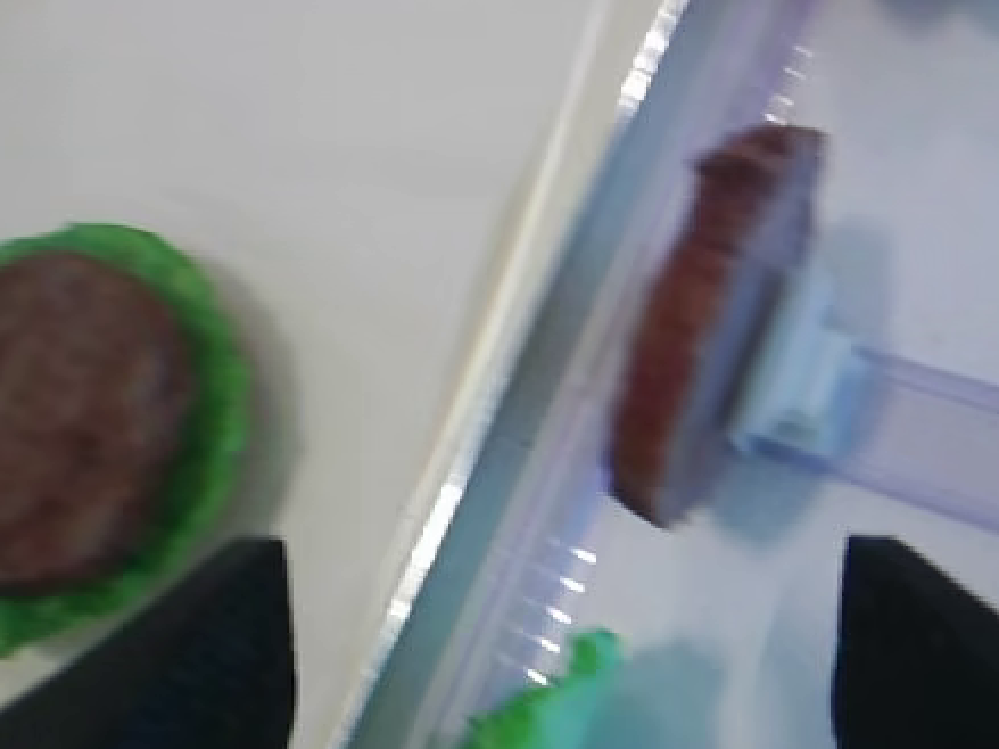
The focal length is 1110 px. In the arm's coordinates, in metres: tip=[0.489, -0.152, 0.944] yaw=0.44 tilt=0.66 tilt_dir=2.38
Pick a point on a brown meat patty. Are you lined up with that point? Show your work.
Brown meat patty: at (42, 390)
Going straight down, the gripper lands at: (735, 628)
Gap right in the picture: about -0.170 m
Gap up in the picture: about 0.059 m
Picture right, in the arm's axes = (cos(yaw), sin(yaw)) = (cos(0.44), sin(0.44)) = (0.905, 0.426)
Picture up, in the arm's axes = (-sin(yaw), cos(yaw)) = (-0.426, 0.905)
Move = gap right * picture right + gap up * picture up = -0.170 * (0.905, 0.426) + 0.059 * (-0.426, 0.905) = (-0.179, -0.019) m
Target = tip + move = (0.489, -0.152) + (-0.179, -0.019) = (0.310, -0.171) m
Distance to move = sqrt((-0.179)^2 + (-0.019)^2) = 0.180 m
Lined up (within 0.02 m)? 0.180 >= 0.02, so no
